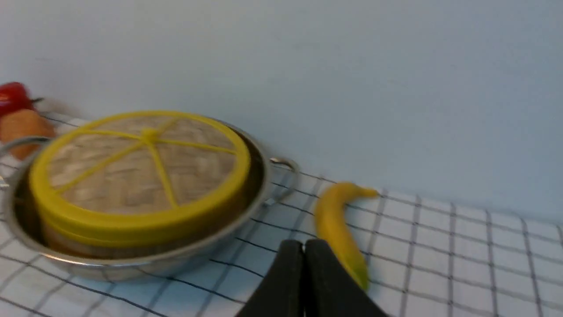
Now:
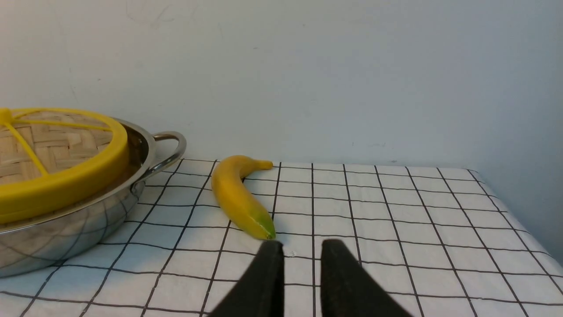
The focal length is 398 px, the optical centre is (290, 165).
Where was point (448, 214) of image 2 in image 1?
[557, 293]
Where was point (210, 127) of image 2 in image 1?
[319, 142]
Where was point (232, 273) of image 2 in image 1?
out of view
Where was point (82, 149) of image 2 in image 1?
[208, 177]
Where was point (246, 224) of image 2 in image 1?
hidden
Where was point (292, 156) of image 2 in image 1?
[397, 184]
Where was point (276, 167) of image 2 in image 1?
[381, 196]
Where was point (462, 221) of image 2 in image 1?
out of view
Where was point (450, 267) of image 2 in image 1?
out of view
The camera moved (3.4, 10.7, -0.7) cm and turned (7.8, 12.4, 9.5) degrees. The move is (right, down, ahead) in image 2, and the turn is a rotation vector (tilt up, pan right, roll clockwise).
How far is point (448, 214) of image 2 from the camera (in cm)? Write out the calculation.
In image 1: (557, 293)
Lens distortion: small
Corrected for the turn = (557, 293) rotated by (-7.8, -12.4, -9.5) degrees = (475, 300)
Disparity in y = 300 - 214 = 86 px
Pixels from centre = 300 - 165 = 135 px
Depth = (focal length · move down - pixels from centre · move ahead) / disparity = (398 · 10.7 - 135 · (-0.7)) / 86 = (4258.6 - (-94.5)) / 86 = 4353.1 / 86 = 50.6 cm
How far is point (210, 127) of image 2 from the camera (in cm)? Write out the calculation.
In image 1: (319, 142)
Lens distortion: small
Corrected for the turn = (319, 142) rotated by (-7.8, -12.4, -9.5) degrees = (233, 199)
Disparity in y = 199 - 127 = 72 px
Pixels from centre = 199 - 165 = 34 px
Depth = (focal length · move down - pixels from centre · move ahead) / disparity = (398 · 10.7 - 34 · (-0.7)) / 72 = (4258.6 - (-23.8)) / 72 = 4282.4 / 72 = 59.5 cm
